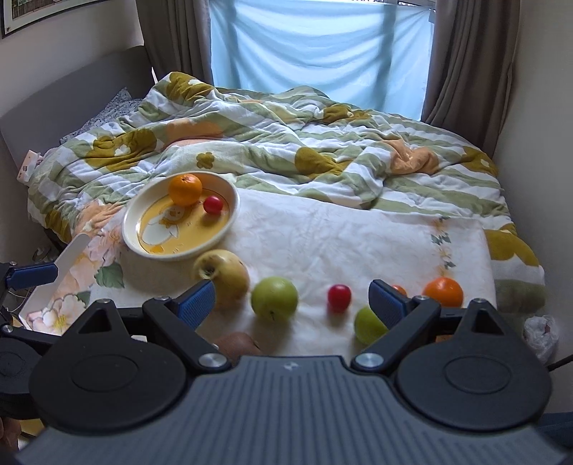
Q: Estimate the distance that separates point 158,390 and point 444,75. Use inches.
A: 58.2 inches
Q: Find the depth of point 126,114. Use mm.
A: 1081 millimeters
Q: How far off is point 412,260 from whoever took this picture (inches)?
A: 13.8 inches
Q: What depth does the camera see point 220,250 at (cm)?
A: 30.0 centimeters
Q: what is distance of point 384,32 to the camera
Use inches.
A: 42.6 inches
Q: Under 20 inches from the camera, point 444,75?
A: no
